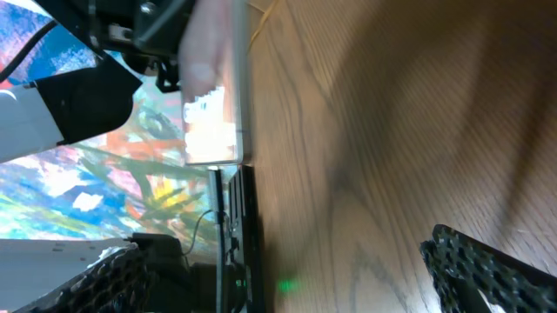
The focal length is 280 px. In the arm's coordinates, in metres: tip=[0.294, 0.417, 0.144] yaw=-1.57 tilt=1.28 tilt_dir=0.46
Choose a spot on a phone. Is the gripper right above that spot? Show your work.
Phone: at (215, 116)
Spot straight below the gripper: (489, 298)
Offset right in the picture ≈ -0.019 m
Offset up in the picture ≈ 0.066 m
Picture right, in the arm's axes = (cos(yaw), sin(yaw)) = (cos(-1.57), sin(-1.57)) = (0.001, -1.000)
Picture up, in the arm's axes = (-sin(yaw), cos(yaw)) = (1.000, 0.001)
Move = offset right × picture right + offset up × picture up = -0.019 × (0.001, -1.000) + 0.066 × (1.000, 0.001) = (0.066, 0.019) m
New position = tip + move = (0.294, 0.417) + (0.066, 0.019) = (0.360, 0.436) m
Distance to move = √(0.066² + 0.019²) = 0.069 m
Lined up (within 0.02 m)? 0.069 ≥ 0.02, so no
